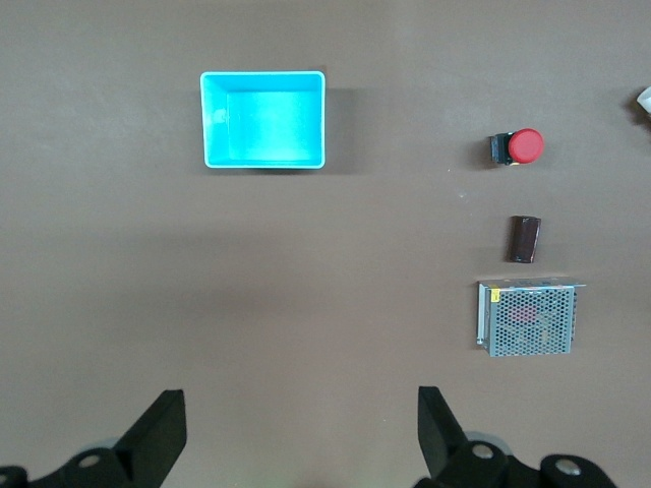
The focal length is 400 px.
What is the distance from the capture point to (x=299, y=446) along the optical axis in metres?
0.64

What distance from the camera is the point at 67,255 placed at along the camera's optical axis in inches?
22.84

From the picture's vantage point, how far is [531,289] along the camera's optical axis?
52.5cm

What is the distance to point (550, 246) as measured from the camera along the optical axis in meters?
0.55

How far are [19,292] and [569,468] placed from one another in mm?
731

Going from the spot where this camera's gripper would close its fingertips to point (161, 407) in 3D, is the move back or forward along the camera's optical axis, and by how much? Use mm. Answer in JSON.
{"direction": "back", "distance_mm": 31}

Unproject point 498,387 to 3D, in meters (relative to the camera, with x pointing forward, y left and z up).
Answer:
(0.597, -0.260, -0.213)

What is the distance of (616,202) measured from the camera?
52.8 centimetres

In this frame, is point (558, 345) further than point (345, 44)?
Yes

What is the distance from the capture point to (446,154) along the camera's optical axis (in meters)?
0.52

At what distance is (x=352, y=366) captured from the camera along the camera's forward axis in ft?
1.97

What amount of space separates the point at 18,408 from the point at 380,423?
1.950 feet

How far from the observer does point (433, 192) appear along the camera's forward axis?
535 millimetres

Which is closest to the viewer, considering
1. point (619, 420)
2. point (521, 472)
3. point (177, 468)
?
point (521, 472)

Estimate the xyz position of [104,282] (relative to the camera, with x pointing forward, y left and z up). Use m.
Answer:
(0.587, 0.336, -0.051)

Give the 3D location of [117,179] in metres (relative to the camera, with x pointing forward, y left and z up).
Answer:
(0.551, 0.297, 0.097)

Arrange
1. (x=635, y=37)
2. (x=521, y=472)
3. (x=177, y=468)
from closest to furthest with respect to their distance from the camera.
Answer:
(x=521, y=472) → (x=635, y=37) → (x=177, y=468)

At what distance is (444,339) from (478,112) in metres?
0.32

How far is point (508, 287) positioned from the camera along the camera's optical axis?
1.755ft

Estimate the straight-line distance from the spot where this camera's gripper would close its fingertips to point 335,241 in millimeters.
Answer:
400

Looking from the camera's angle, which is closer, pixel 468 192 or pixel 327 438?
pixel 468 192

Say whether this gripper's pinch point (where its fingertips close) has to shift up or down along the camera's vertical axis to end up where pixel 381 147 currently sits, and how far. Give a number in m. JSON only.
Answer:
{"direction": "up", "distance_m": 0.196}

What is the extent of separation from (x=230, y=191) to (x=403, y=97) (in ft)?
0.87

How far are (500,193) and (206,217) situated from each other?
0.41 metres

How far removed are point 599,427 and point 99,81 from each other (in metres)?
0.89

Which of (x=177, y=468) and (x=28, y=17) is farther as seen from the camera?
(x=177, y=468)

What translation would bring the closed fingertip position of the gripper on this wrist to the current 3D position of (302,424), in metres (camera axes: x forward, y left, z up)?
(0.464, 0.031, -0.219)
